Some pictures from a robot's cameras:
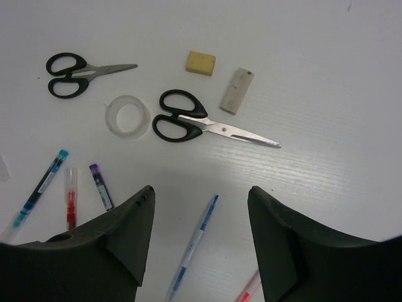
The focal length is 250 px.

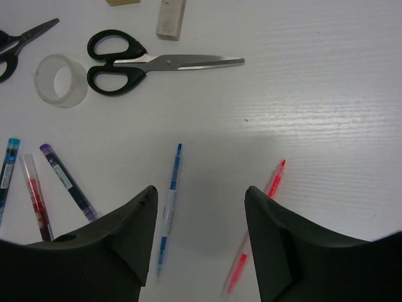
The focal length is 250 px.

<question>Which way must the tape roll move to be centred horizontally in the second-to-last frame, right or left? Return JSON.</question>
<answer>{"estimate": "right"}</answer>
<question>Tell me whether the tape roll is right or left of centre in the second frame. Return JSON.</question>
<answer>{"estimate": "left"}</answer>
